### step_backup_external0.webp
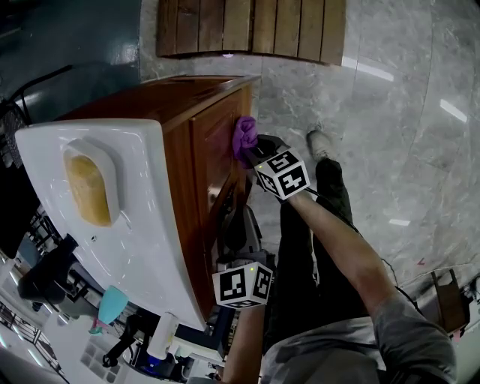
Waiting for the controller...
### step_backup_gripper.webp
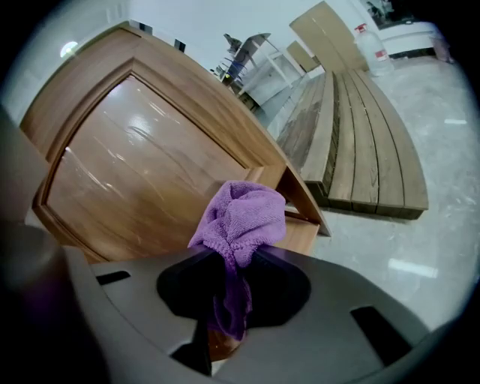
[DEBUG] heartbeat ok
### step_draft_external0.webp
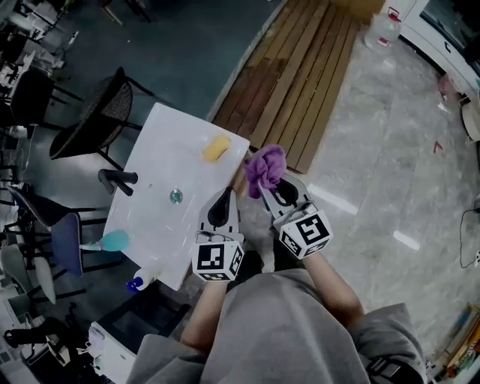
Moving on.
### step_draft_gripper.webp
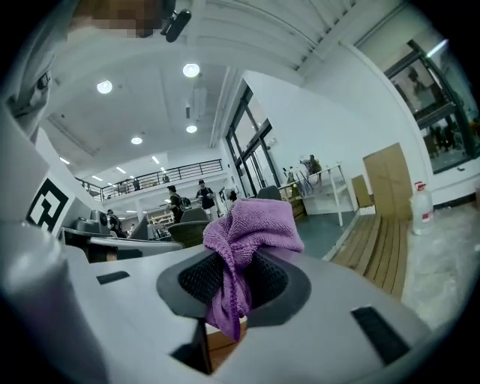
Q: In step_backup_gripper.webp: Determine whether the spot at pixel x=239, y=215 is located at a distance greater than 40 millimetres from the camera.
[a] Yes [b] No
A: [a] Yes
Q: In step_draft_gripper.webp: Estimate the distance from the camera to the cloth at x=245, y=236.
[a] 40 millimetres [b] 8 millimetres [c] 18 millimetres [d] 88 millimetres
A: [d] 88 millimetres
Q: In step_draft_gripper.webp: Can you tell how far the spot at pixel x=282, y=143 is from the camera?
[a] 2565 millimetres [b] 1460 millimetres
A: [a] 2565 millimetres
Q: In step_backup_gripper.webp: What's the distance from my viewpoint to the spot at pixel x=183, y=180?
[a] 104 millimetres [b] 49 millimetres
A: [a] 104 millimetres
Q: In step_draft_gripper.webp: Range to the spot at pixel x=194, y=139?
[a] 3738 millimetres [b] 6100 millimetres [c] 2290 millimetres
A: [b] 6100 millimetres
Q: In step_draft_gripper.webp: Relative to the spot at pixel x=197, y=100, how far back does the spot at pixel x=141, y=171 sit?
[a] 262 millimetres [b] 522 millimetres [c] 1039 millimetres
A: [c] 1039 millimetres
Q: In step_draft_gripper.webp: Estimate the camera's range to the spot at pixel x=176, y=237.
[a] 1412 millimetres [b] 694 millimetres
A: [b] 694 millimetres
